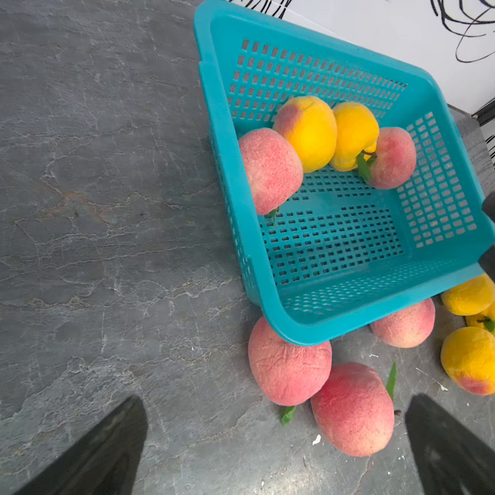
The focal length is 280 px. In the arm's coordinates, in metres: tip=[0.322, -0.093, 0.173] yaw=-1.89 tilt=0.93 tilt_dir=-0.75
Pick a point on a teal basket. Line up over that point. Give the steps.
Teal basket: at (359, 250)
Spot straight below the gripper: (179, 377)
Gap right in the picture ≈ 0.218 m
Gap up in the picture ≈ 0.140 m
Picture right, in the arm's axes = (cos(yaw), sin(yaw)) = (cos(-1.89), sin(-1.89)) = (-0.314, -0.949)
Picture up, in the arm's axes = (-sin(yaw), cos(yaw)) = (0.949, -0.314)
Move = gap right × picture right + gap up × picture up = 0.218 × (-0.314, -0.949) + 0.140 × (0.949, -0.314) = (0.064, -0.251) m
Target = tip + move = (0.322, -0.093) + (0.064, -0.251) = (0.386, -0.344) m
Distance to move = √(0.064² + (-0.251)²) = 0.259 m
Lined up before the move (within 0.02 m)? 0.259 ≥ 0.02, so no
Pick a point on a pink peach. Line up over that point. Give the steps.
Pink peach: at (290, 368)
Spot straight below the gripper: (179, 377)
Gap right in the picture ≈ 0.071 m
Gap up in the picture ≈ 0.007 m
Picture right, in the arm's axes = (cos(yaw), sin(yaw)) = (cos(-1.89), sin(-1.89)) = (-0.314, -0.949)
Picture up, in the arm's axes = (-sin(yaw), cos(yaw)) = (0.949, -0.314)
Move = gap right × picture right + gap up × picture up = 0.071 × (-0.314, -0.949) + 0.007 × (0.949, -0.314) = (-0.016, -0.070) m
Target = tip + move = (0.322, -0.093) + (-0.016, -0.070) = (0.306, -0.163) m
Distance to move = √((-0.016)² + (-0.070)²) = 0.072 m
Lined up before the move (within 0.02 m)? 0.072 ≥ 0.02, so no
